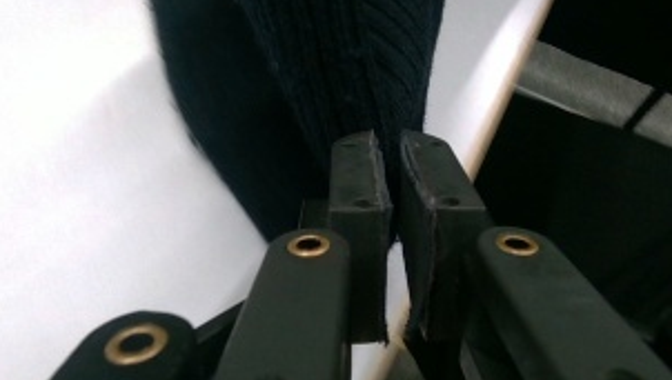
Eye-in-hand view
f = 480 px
How far would I have to move to get from the spot at <314, 130> to the spot at <330, 65> in a straight line? (in centimeters) Just the number. 1.9
How far is the spot at <243, 147> to the spot at <486, 330>? (in centimeters) Just the number. 10.9
The spot at <586, 310> closer than 2.6cm to the lens? Answer yes or no. No
